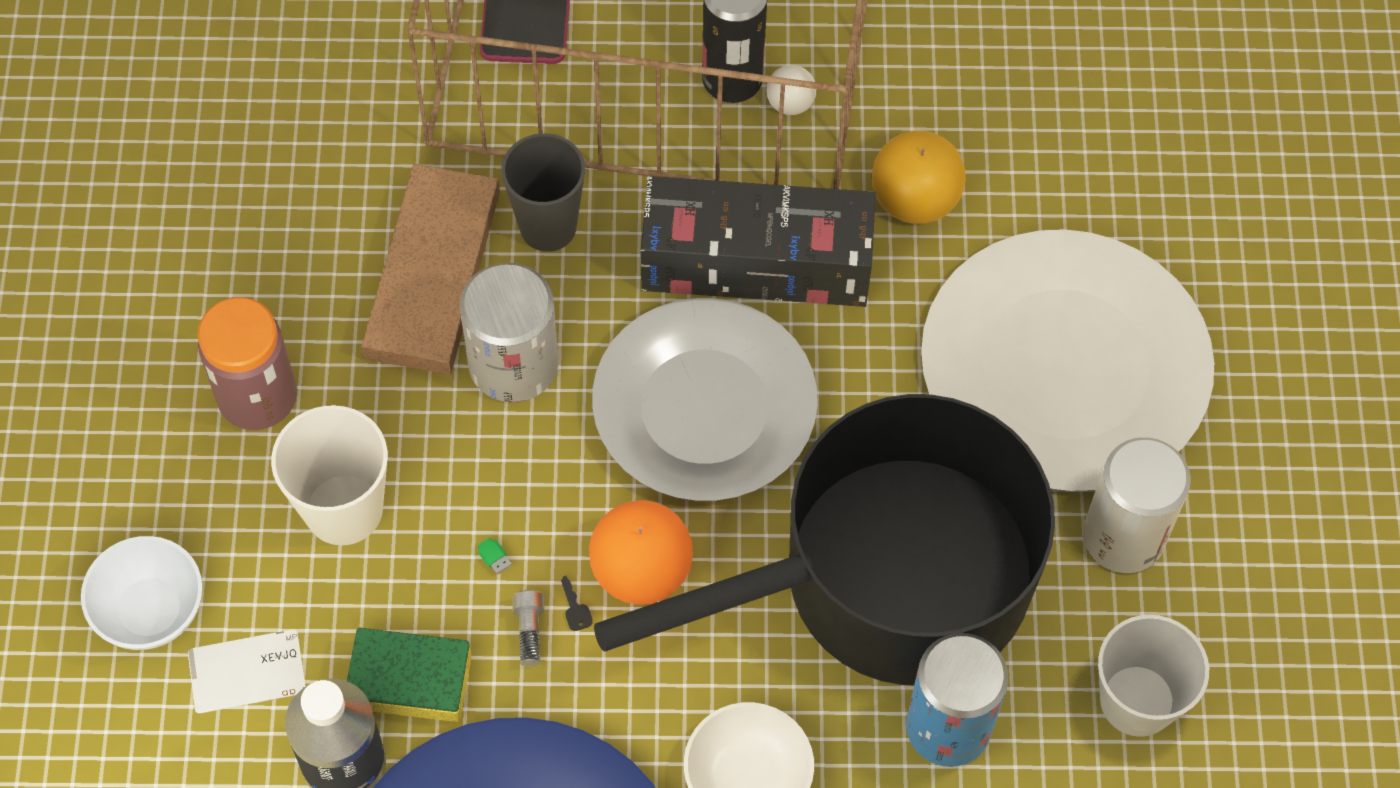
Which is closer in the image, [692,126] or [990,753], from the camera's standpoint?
[990,753]

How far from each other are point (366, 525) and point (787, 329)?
0.387 m

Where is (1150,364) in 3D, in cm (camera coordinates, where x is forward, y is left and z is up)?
(218.3, -37.1, 2.4)

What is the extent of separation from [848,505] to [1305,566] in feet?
1.203

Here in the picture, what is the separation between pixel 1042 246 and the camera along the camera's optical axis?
2.221 metres

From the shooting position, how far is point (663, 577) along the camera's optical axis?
203.8cm

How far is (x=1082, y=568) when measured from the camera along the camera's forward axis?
210.8 centimetres

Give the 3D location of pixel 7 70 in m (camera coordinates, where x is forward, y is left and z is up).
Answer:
(2.303, 0.602, 0.281)

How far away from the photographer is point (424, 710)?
79.89 inches

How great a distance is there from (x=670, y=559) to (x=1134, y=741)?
385 millimetres

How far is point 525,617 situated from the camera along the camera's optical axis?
206.4 centimetres

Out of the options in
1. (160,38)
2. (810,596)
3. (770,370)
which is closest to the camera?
(810,596)

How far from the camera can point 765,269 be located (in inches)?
85.16

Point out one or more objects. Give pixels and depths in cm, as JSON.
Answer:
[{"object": "card", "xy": [246, 671], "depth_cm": 206.2}, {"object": "can", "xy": [509, 332], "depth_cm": 207.2}]

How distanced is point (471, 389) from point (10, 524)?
0.383 metres

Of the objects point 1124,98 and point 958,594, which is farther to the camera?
point 1124,98

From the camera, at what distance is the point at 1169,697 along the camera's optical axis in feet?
6.747

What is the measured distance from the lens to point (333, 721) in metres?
1.906
